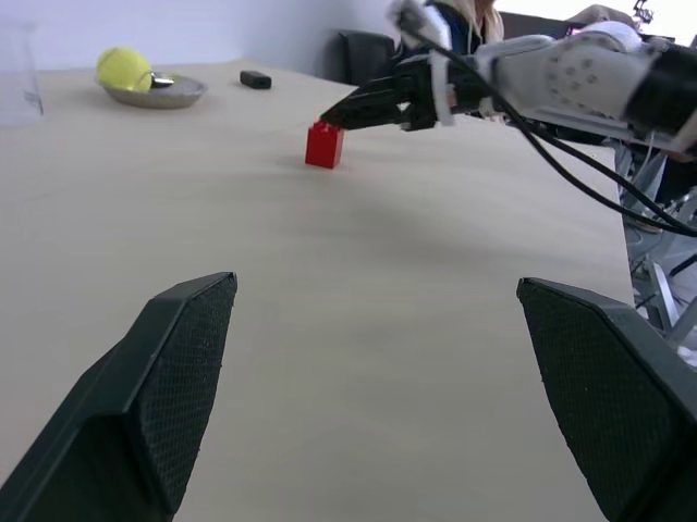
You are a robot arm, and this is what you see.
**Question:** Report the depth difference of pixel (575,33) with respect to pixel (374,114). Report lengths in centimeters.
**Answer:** -8

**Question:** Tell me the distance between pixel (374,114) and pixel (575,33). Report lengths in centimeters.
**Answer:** 18

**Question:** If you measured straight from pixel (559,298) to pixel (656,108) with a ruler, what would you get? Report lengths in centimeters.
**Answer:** 31

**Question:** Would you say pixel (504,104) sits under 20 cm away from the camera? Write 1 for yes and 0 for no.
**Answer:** 0

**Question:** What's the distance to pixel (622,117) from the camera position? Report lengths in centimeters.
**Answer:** 32

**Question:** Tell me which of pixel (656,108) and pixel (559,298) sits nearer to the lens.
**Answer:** pixel (559,298)

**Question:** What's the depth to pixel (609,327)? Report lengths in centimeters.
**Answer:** 7

